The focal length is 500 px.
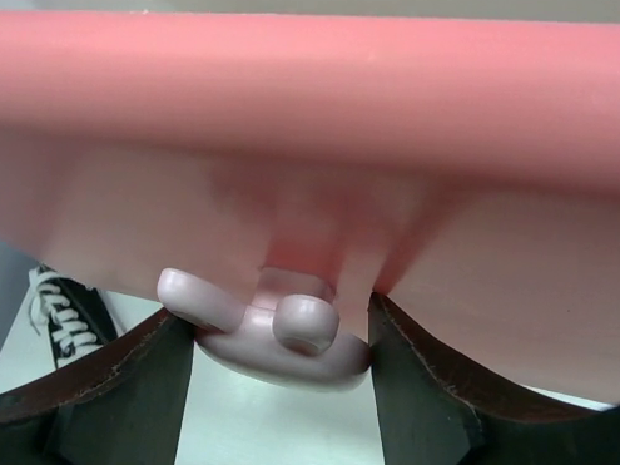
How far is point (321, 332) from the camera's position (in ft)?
0.36

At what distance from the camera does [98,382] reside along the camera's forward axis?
0.08m

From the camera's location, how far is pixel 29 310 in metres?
0.61

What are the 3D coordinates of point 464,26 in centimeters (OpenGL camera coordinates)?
(2.3, 3.0, -7.4)

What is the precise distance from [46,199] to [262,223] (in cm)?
6.7

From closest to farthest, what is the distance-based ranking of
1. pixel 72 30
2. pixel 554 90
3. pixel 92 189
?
pixel 554 90 < pixel 72 30 < pixel 92 189

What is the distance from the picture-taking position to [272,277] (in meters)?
0.13

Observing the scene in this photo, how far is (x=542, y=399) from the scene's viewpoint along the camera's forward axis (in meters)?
0.07

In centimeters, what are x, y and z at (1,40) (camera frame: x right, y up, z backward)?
(-5.8, 3.6, -9.2)

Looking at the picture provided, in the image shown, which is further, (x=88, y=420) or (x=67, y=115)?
(x=67, y=115)

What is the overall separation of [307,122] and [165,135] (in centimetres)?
2.7

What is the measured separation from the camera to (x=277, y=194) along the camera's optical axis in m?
0.10

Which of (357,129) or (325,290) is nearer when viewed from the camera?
(357,129)

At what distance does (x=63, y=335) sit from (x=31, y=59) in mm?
517

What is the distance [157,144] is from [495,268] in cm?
7.2

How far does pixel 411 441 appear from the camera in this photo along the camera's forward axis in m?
0.09

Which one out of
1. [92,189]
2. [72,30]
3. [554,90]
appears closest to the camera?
[554,90]

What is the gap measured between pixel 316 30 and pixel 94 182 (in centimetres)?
6.6

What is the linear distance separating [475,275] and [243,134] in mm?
60

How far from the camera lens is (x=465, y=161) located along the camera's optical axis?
0.07 metres

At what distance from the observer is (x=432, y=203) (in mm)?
85

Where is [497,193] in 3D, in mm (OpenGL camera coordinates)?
(29, 6, -78)

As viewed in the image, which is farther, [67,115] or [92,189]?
[92,189]
